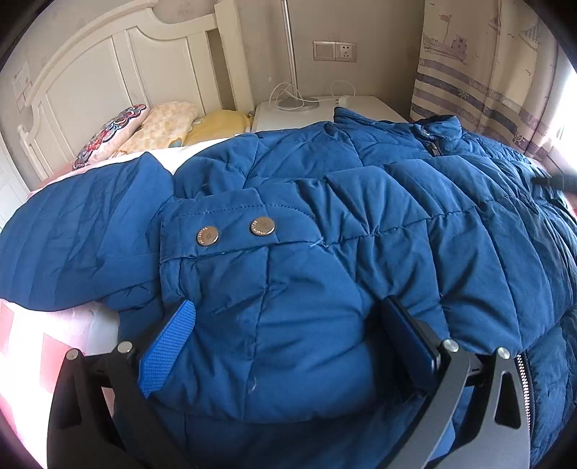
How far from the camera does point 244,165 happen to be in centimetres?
19.1

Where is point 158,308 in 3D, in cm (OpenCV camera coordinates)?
(-7.8, 4.3, 11.4)

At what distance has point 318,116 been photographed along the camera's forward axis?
64.9 centimetres

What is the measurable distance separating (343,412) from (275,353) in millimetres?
45

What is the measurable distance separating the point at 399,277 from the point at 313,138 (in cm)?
16.3

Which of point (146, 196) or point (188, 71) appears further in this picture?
point (188, 71)

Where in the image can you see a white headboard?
(108, 83)

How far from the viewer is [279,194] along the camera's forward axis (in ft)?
0.47

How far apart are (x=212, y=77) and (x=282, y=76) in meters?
0.28

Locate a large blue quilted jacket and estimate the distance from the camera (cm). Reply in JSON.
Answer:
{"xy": [379, 224], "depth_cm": 12.6}

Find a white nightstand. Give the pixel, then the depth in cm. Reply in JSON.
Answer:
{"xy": [325, 108], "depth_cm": 68.7}

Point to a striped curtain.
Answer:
[487,72]

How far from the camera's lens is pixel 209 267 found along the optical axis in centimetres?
11.6

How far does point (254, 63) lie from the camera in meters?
0.67

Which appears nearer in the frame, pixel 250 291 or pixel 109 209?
pixel 250 291

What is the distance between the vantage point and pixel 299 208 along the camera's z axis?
0.442ft

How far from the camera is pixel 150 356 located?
0.204 feet

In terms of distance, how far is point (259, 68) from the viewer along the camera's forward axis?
2.271ft

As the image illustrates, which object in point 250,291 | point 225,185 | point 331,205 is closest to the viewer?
point 250,291

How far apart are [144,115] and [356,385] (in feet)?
3.00

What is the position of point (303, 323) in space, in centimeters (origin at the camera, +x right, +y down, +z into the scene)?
(0.8, 4.1, 9.9)
